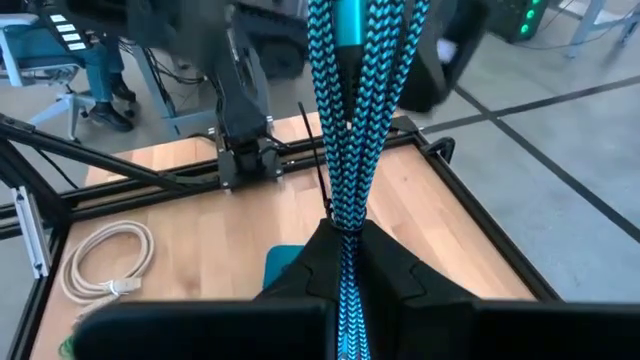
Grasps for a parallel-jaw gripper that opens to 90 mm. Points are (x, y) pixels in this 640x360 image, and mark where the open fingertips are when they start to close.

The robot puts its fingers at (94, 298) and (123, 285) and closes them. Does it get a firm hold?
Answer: No

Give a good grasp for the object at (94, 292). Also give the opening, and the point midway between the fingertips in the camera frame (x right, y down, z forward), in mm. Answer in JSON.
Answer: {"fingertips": [[82, 296], [136, 283]], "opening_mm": 80, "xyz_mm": [-331, 178, 511]}

